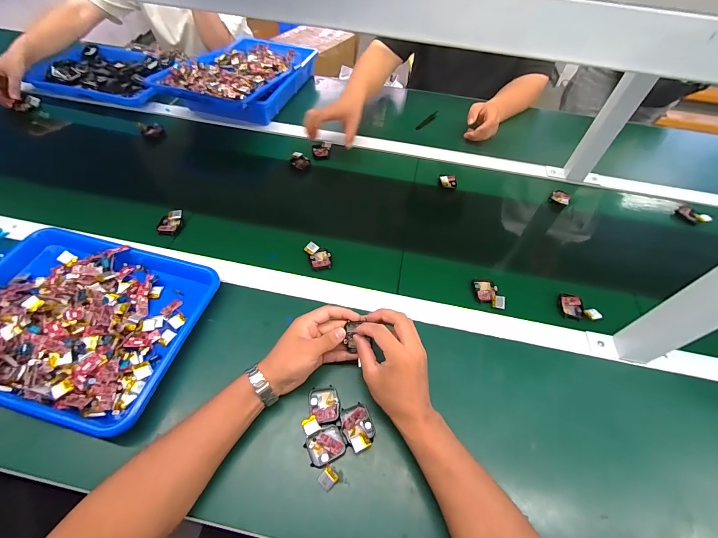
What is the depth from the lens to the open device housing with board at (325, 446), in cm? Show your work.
Edge pixels: (308, 455), (342, 436)
Actual size parallel to the image plane ≈ 4.9 cm
Apparent size = √((342 - 308)² + (455 - 436)²) = 39 px
Focal length ≈ 330 px
Depth = focal length × actual size / apparent size = 330 × 4.9 / 39 = 41.5 cm
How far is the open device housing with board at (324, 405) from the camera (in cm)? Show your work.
Edge pixels: (324, 387), (324, 424)
Actual size parallel to the image plane ≈ 4.9 cm
Apparent size = 424 - 387 = 37 px
Depth = focal length × actual size / apparent size = 330 × 4.9 / 37 = 43.7 cm
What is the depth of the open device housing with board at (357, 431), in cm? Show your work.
Edge pixels: (348, 408), (368, 447)
Actual size parallel to the image plane ≈ 5.7 cm
Apparent size = √((368 - 348)² + (447 - 408)²) = 44 px
Depth = focal length × actual size / apparent size = 330 × 5.7 / 44 = 42.8 cm
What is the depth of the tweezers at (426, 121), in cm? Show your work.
Edge pixels: (415, 130), (438, 112)
Actual size parallel to the image plane ≈ 7.7 cm
Apparent size = √((438 - 415)² + (130 - 112)²) = 29 px
Depth = focal length × actual size / apparent size = 330 × 7.7 / 29 = 87.6 cm
